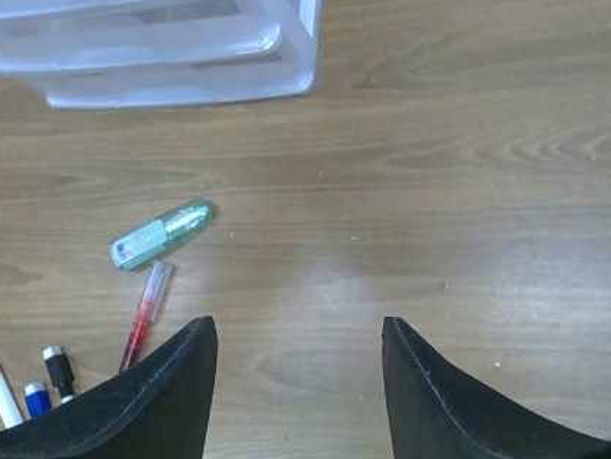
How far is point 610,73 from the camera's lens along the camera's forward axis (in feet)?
1.17

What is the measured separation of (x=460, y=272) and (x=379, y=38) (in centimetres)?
17.6

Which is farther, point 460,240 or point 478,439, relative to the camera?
point 460,240

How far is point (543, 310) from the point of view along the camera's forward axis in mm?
343

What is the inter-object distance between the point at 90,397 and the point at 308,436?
0.30 meters

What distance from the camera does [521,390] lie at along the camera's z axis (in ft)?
1.11

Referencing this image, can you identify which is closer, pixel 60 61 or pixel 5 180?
pixel 60 61

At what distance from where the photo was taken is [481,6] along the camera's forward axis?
39.0 cm

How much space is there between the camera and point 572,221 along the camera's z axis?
34.7cm

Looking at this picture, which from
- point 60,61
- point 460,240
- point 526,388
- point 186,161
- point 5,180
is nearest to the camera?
point 526,388

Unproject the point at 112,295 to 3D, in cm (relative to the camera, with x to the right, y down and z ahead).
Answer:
(-14.9, 5.1, 44.1)

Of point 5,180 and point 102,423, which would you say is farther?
point 5,180

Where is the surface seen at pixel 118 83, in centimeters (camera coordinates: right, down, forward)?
(-13.9, -10.8, 43.2)

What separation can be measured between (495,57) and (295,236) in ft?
0.59

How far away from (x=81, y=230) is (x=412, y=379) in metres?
0.41

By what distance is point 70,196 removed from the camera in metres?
0.47

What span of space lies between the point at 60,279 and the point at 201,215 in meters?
0.14

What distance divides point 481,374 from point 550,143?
0.15 m

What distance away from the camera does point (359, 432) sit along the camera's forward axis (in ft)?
1.19

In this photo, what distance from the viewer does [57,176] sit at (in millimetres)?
478

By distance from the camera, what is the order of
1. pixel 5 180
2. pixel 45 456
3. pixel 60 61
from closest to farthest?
pixel 45 456
pixel 60 61
pixel 5 180

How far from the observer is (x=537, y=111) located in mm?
365

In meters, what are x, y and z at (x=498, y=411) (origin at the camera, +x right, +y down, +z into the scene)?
(0.029, 0.027, 0.082)
